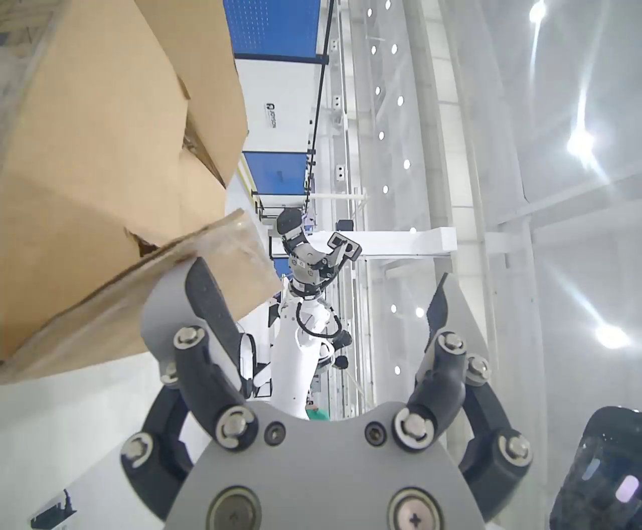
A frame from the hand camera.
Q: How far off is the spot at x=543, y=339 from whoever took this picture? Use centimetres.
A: Somewhere near 362.7 cm.
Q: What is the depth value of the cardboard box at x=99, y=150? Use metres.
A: 0.135 m, roughly.
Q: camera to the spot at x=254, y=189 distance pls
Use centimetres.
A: 474.0 cm or so.
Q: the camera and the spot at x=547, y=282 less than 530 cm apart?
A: Yes
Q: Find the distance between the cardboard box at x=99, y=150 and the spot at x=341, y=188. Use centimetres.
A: Looks like 722.2 cm.
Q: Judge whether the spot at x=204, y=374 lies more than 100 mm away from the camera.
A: No
